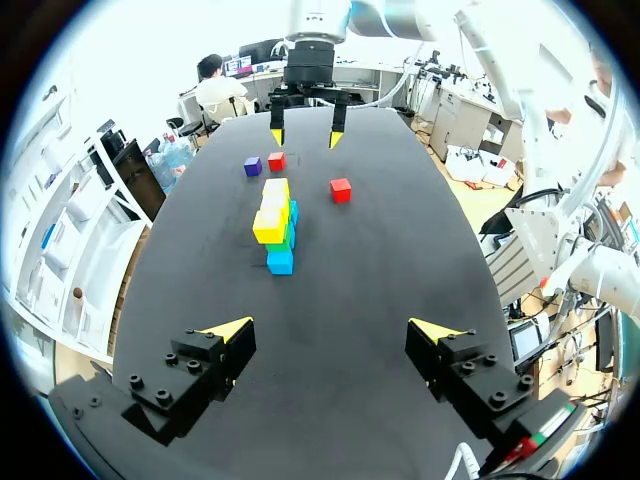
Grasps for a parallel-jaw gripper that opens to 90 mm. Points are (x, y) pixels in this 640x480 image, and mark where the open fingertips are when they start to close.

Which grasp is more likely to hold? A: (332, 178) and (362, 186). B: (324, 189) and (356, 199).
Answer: B

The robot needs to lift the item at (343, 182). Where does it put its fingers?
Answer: [[326, 196], [353, 191]]

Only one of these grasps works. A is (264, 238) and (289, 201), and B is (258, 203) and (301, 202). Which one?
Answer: B

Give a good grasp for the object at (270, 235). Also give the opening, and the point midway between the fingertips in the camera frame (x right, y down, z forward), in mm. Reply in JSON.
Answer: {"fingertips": [[252, 223], [302, 214]], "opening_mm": 72, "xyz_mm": [-72, -36, 281]}

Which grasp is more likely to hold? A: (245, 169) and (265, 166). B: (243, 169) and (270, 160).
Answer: A

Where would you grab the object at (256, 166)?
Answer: [[240, 175], [267, 164]]

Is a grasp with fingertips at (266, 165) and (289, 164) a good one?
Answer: Yes

